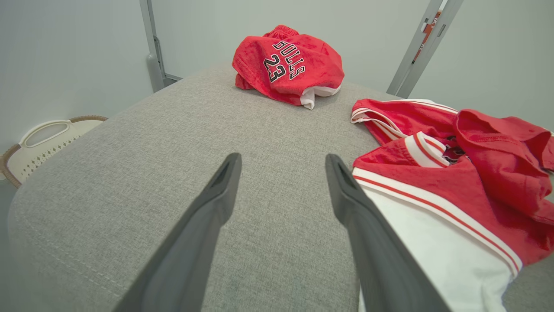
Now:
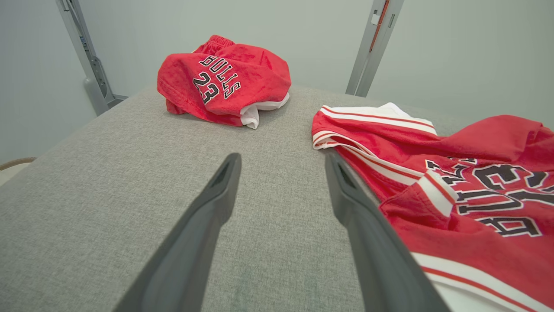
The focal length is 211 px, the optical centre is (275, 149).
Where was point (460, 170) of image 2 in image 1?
hidden
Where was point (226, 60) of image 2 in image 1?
[295, 46]
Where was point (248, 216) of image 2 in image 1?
[308, 173]
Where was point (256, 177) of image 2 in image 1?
[314, 146]
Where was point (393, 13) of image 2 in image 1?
[444, 23]
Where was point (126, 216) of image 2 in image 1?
[211, 158]
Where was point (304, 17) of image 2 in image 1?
[356, 18]
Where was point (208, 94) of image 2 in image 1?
[276, 74]
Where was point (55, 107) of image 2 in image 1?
[121, 75]
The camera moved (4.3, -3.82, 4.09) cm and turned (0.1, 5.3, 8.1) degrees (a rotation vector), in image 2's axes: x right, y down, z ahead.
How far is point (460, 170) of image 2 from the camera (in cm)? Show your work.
Match in image 1: hidden, so can't triangulate
Depth ~ 24.6 cm
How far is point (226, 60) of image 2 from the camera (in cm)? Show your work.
Match in image 1: (295, 46)
Lens distortion: small
With the camera's turn undone = (295, 46) rotated by (-0.1, -5.3, -8.1) degrees = (261, 46)
Parallax in x = 261 - 226 = 35 px
Pixels from centre = 261 - 275 = -14 px
Depth = (focal length * move right - pixels from centre * move ahead) / parallax = (211 * 4.3 - (-14) * 4.09) / 35 = (907.3 - (-57.26)) / 35 = 964.56 / 35 = 27.6 cm
